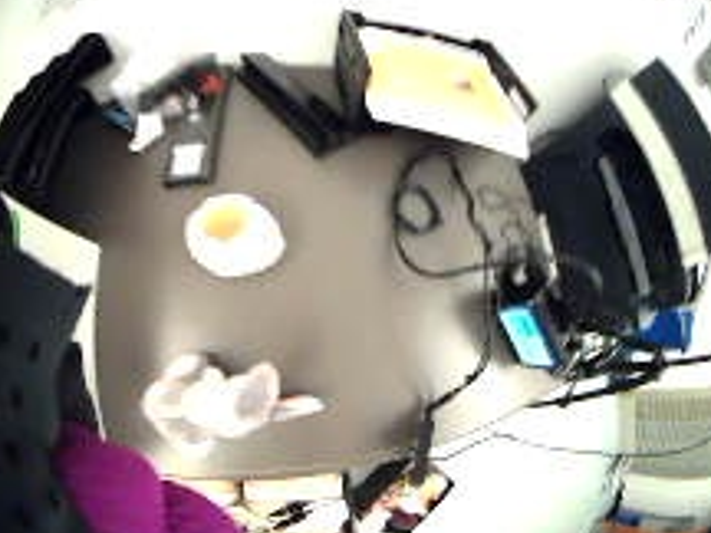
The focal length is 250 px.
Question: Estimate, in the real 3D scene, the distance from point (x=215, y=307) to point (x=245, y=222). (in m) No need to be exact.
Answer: 0.12 m

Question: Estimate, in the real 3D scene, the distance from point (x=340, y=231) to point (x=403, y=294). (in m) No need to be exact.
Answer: 0.13 m

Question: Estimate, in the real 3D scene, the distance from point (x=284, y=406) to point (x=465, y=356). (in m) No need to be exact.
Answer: 0.27 m

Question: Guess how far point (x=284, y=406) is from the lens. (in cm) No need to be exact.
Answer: 27 cm

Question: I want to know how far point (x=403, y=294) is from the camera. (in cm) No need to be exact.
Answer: 35 cm

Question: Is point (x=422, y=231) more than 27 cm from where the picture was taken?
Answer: Yes

